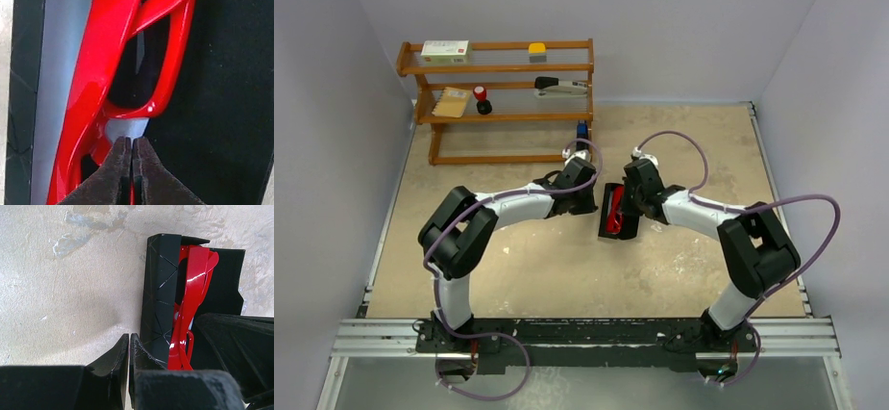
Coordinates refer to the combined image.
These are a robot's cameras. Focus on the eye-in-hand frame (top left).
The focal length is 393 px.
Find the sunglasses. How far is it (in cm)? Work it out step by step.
Position in the image: (118, 29)
Edge pixels: (74, 75), (171, 97)
Size in pixels = √((171 − 74)² + (97 − 75)²) = 99 px
True size ≈ 3.6 cm
Depth = focal length × true size / size in pixels = 393 × 3.6 / 99 = 14.3 cm
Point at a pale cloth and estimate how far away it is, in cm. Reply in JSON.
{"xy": [63, 39], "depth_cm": 17.1}
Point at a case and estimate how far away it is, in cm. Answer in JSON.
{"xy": [238, 80], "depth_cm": 13.3}
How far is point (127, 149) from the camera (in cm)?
13.0
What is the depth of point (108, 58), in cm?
13.4
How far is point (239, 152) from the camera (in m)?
0.136
